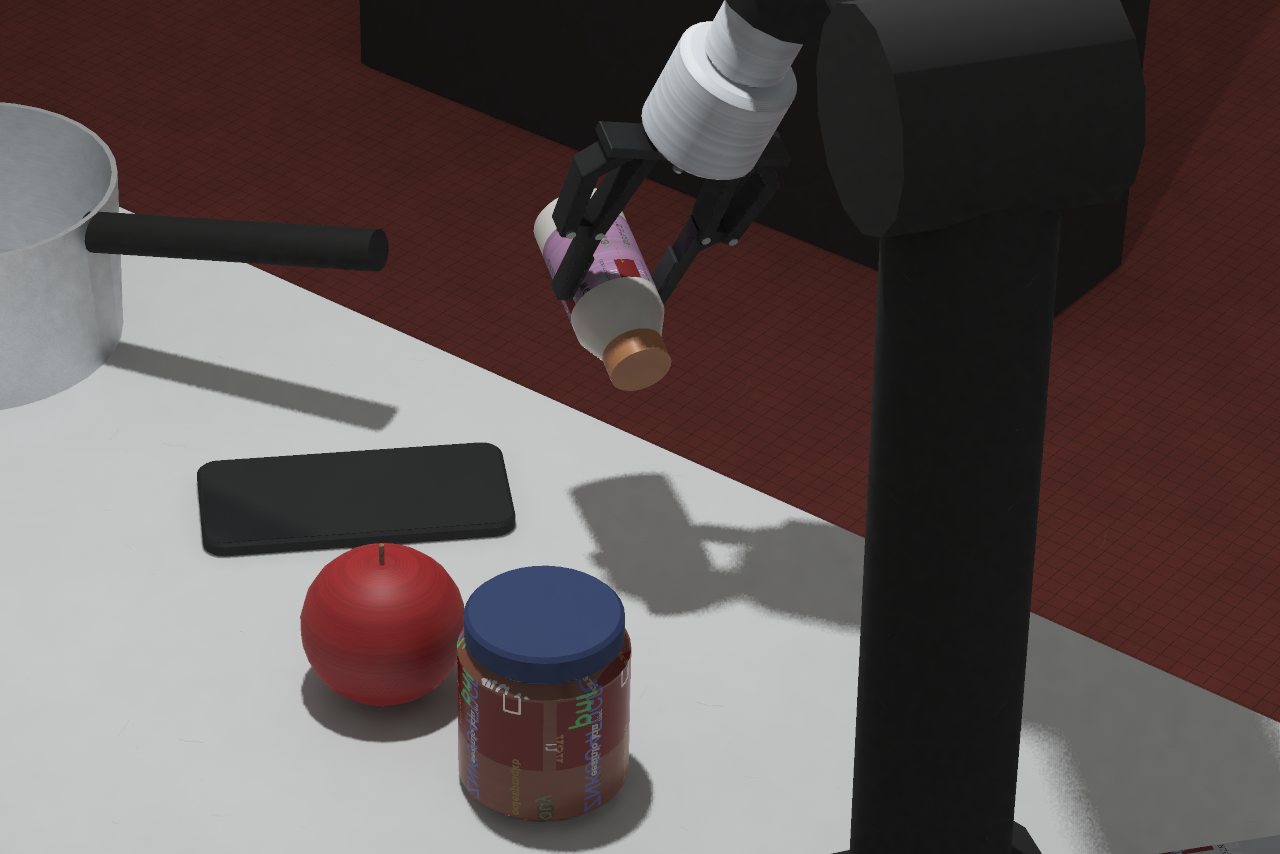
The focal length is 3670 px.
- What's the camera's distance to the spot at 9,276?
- I'd estimate 1.89 m.
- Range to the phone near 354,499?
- 1.86 m, roughly.
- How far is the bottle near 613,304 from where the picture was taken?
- About 1.72 m from the camera.
